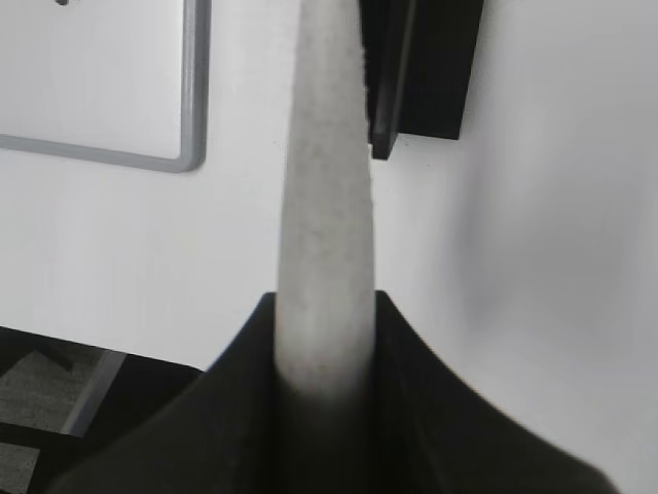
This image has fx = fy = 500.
**Which of these two is further from the camera: the surface at (329, 172), the surface at (527, 174)?**
The surface at (527, 174).

**i need the depth for the board at (192, 102)**
26.6 centimetres.

**From where this photo was taken, how far away is the surface at (70, 114)?**
27.9 centimetres.

